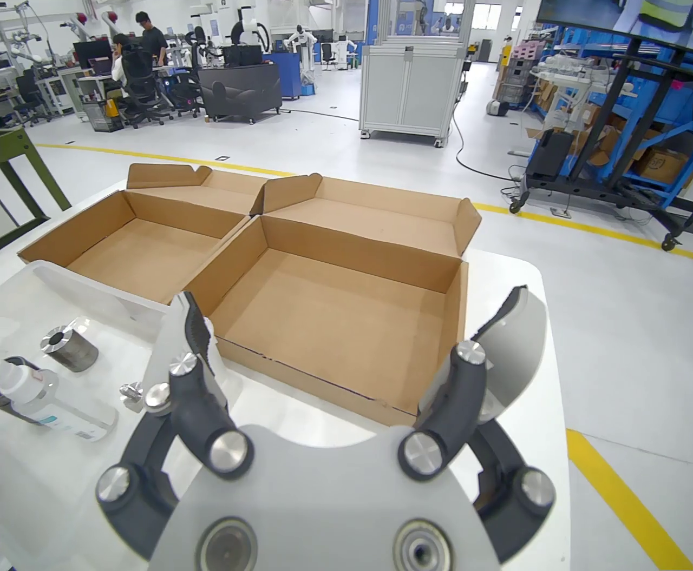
<question>Calculate the distance from the metal cylinder at x=69, y=349 to the small screw at x=129, y=388. (Unit: cm) Roughly is fine. Leave out the unit.</question>
<answer>12</answer>
<question>How far away does the metal cylinder at x=69, y=349 sit from the point where this was shot? (Unit: cm) Roughly is fine. Leave out the unit.</question>
<answer>29</answer>
<question>Please tell me whether the small screw at x=129, y=388 or the surface at x=194, y=371 is farther from the camera.</question>
<answer>small screw at x=129, y=388</answer>
<question>Based on this photo, what's the distance between the surface at x=194, y=371 and the surface at x=577, y=332? (Unit: cm) Roughly is fine. Leave out the unit.</question>
<answer>140</answer>
<question>How far apart, point to point, are the surface at x=497, y=114 and the surface at x=604, y=412? (Unit: cm) Roughly is fine. Leave out the unit.</question>
<answer>401</answer>
<question>How far off is the surface at x=116, y=377 from whoever took this picture? (Unit: cm) Roughly is fine. Leave out the unit.</question>
<answer>31</answer>
